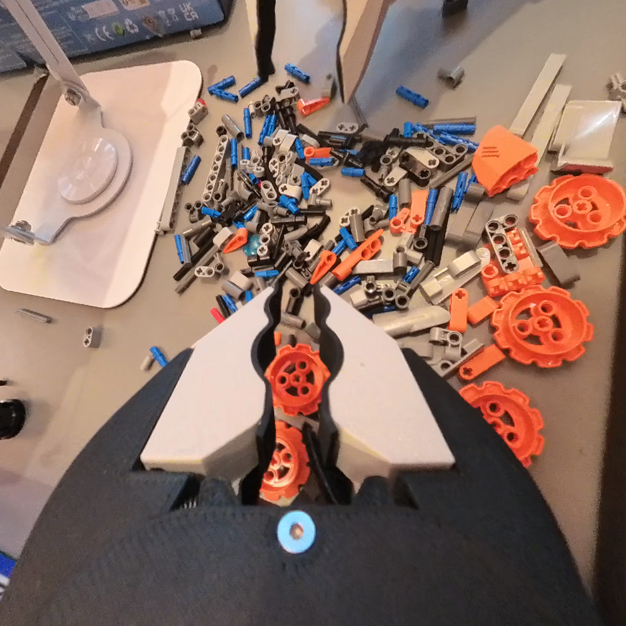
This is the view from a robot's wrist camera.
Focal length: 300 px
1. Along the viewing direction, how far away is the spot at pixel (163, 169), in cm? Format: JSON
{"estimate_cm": 24.4}
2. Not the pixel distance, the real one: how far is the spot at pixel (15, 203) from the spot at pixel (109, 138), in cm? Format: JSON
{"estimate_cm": 12.3}
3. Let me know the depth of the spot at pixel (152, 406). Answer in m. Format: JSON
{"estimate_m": 0.073}
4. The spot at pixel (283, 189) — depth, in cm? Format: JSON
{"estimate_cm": 20.8}
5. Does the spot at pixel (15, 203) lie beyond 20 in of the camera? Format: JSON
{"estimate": false}
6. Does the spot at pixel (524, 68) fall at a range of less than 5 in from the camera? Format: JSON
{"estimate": false}
